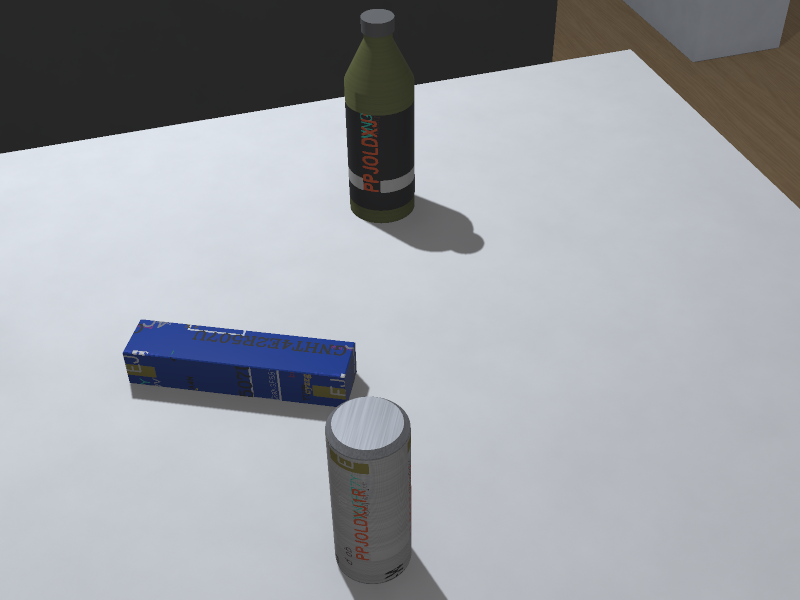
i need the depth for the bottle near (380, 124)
Roughly 96.6 cm from the viewpoint.
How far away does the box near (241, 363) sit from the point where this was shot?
Roughly 83.5 cm from the viewpoint.
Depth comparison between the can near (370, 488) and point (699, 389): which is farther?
Probably point (699, 389).
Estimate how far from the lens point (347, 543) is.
Roughly 69.3 cm.
